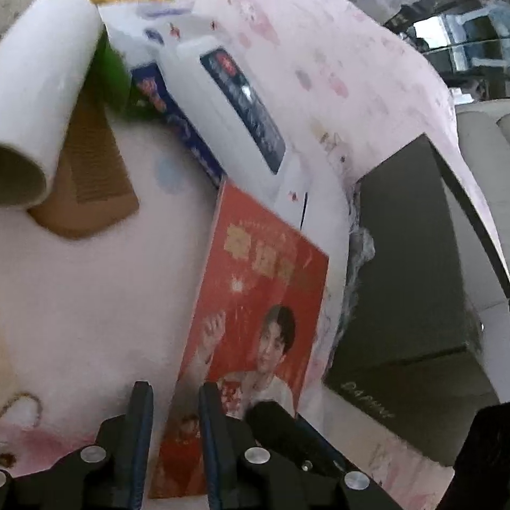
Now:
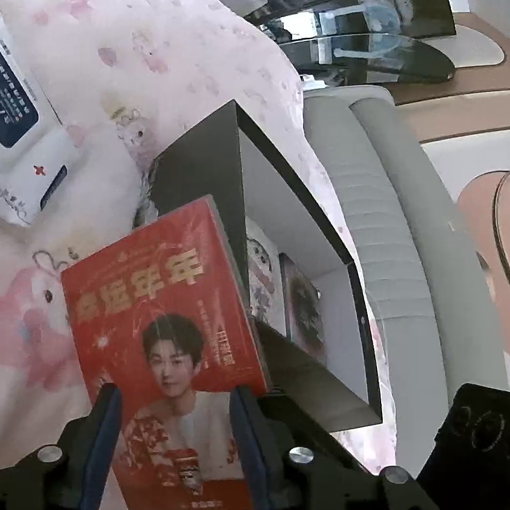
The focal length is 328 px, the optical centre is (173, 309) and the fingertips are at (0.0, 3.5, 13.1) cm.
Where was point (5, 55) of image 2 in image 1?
[249, 81]
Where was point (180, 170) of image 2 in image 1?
[386, 205]
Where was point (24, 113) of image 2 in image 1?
[277, 140]
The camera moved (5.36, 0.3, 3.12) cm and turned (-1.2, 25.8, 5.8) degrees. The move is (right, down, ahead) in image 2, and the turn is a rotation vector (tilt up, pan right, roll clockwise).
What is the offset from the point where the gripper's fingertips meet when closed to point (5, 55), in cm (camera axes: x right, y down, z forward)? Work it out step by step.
Same point in image 1: (249, 81)
Lens distortion: too large to triangulate
Estimated depth: about 12.2 cm
Right of the camera: about -9.3 cm
Down from the camera: about -14.1 cm
From the fingertips = (right, down, depth) - fingertips = (-9.3, -14.1, 12.2) - (0.0, 3.5, 13.1) = (-9.3, -17.6, -0.9) cm
Would the fingertips close on that exact spot? no
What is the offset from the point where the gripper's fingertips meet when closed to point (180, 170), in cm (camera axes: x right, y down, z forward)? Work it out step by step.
Same point in image 1: (386, 205)
Lens distortion: too large to triangulate
Estimated depth: about 25.3 cm
Right of the camera: about 0.6 cm
Down from the camera: about -11.4 cm
From the fingertips = (right, down, depth) - fingertips = (0.6, -11.4, 25.3) - (0.0, 3.5, 13.1) = (0.6, -14.9, 12.2) cm
Would the fingertips close on that exact spot? no
